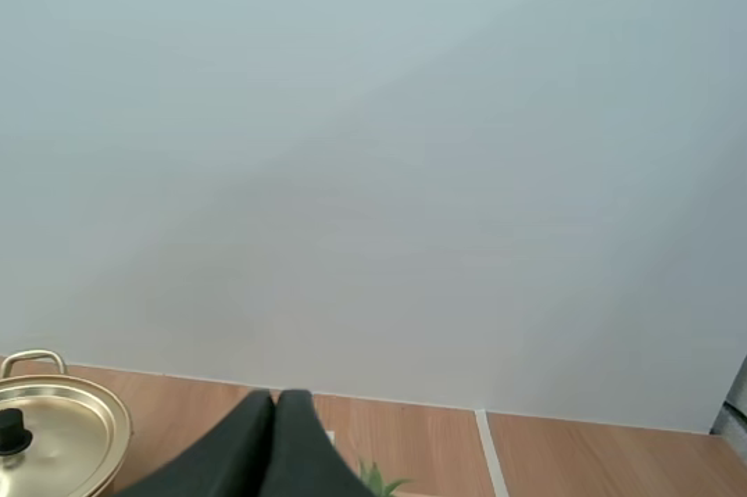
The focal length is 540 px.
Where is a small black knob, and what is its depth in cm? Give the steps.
Location: (13, 437)
Endpoints: (5, 408), (12, 452)
Apparent span = sqrt((12 - 5)^2 + (452 - 408)^2) = 45 px
True span ≈ 3.2 cm
Distance from the camera = focal length * true span / apparent span = 540 * 3.2 / 45 = 38.4 cm
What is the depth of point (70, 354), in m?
0.604
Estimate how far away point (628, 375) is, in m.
0.569
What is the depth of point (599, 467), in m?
0.533
